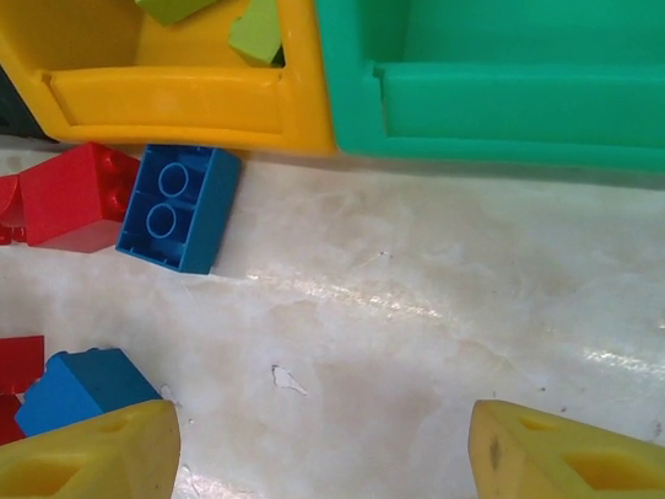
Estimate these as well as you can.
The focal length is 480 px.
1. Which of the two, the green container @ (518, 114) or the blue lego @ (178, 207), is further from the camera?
The blue lego
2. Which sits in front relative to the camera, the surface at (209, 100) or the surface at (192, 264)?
The surface at (209, 100)
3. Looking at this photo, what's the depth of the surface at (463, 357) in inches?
6.4 inches
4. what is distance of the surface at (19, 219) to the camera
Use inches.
7.9 inches
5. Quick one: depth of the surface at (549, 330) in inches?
6.1 inches
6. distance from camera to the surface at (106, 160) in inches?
7.2 inches
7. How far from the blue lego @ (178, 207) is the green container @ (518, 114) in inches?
4.8 inches
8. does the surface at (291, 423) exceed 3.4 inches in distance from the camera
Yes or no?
Yes
